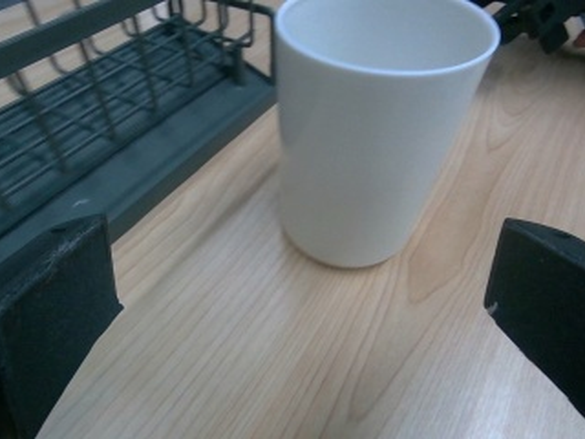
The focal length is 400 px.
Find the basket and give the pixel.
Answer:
[59, 138]

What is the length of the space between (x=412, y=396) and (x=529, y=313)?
0.086 m

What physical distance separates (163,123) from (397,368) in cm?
18.0

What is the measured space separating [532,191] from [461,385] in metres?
0.127

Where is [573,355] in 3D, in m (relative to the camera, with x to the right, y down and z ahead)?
(0.051, 0.025, 0.076)

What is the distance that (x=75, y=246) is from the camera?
7.2 centimetres

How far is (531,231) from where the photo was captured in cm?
8.2

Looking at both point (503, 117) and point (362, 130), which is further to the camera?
point (503, 117)

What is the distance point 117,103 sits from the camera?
229 millimetres

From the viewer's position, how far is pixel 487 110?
28.1 centimetres

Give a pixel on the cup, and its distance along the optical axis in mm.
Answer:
[379, 128], 126 mm

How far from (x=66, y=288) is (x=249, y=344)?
107 mm

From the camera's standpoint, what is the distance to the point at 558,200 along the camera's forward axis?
226 millimetres

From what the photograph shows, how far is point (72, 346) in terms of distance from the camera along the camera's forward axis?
71 millimetres

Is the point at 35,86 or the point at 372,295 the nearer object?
the point at 372,295

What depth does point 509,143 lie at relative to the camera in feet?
0.844

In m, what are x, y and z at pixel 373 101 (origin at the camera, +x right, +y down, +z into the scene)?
(0.024, -0.035, 0.118)

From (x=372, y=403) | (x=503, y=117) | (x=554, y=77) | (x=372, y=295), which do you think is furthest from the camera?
(x=554, y=77)

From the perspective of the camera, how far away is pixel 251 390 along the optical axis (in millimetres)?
153
